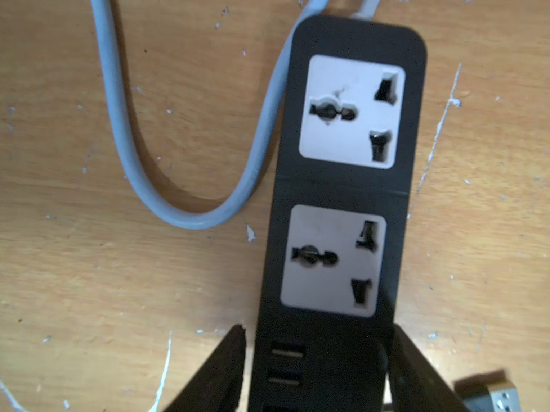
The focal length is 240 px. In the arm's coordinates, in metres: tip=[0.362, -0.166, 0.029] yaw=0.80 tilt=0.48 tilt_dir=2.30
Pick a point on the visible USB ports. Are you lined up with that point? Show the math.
Visible USB ports: pixel (288, 353)
Spot straight below the gripper: (310, 336)
Gap right in the image ≈ -0.007 m
Gap up in the image ≈ 0.002 m
Image right, in the arm's axes = (cos(yaw), sin(yaw)) = (cos(0.80), sin(0.80)) = (0.697, 0.717)
Image up, in the arm's axes = (-sin(yaw), cos(yaw)) = (-0.717, 0.697)
Move = gap right × image right + gap up × image up = -0.007 × (0.697, 0.717) + 0.002 × (-0.717, 0.697) = (-0.006, -0.004) m
New position = tip + move = (0.362, -0.166) + (-0.006, -0.004) = (0.356, -0.170) m
Length of the move = √((-0.006)² + (-0.004)²) = 0.007 m
Lined up (within 0.02 m)? 0.007 < 0.02, so yes
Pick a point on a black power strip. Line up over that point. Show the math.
Black power strip: pixel (345, 189)
Spot straight below the gripper: (310, 336)
Gap right in the image ≈ 0.012 m
Gap up in the image ≈ 0.054 m
Image right, in the arm's axes = (cos(yaw), sin(yaw)) = (cos(0.80), sin(0.80)) = (0.697, 0.717)
Image up, in the arm's axes = (-sin(yaw), cos(yaw)) = (-0.717, 0.697)
Move = gap right × image right + gap up × image up = 0.012 × (0.697, 0.717) + 0.054 × (-0.717, 0.697) = (-0.030, 0.046) m
New position = tip + move = (0.362, -0.166) + (-0.030, 0.046) = (0.332, -0.120) m
Length of the move = √((-0.030)² + 0.046²) = 0.055 m
Lined up to begin with (within 0.02 m)? 0.055 ≥ 0.02, so no
